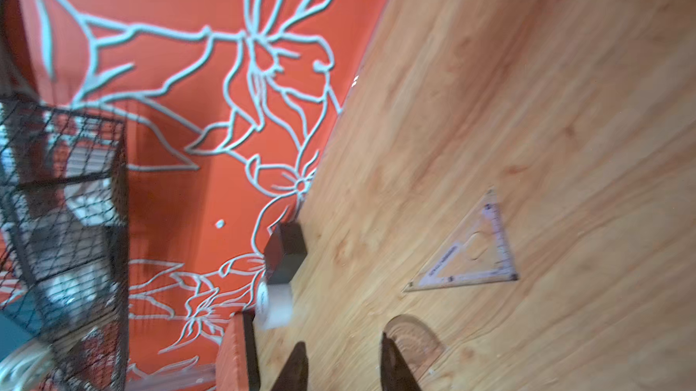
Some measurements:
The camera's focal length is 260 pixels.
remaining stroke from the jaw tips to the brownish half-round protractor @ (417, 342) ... 0.114 m
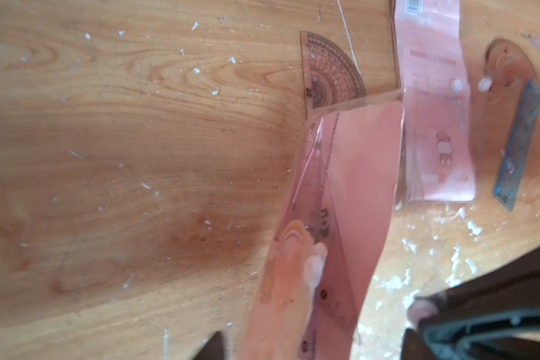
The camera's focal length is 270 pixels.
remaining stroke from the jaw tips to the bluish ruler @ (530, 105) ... 0.273 m
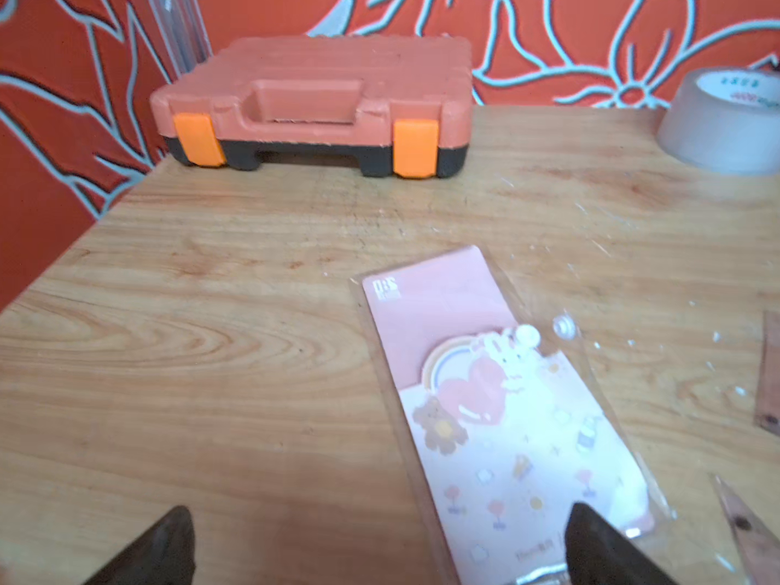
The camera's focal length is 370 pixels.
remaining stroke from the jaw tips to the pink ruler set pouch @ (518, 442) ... 0.057 m
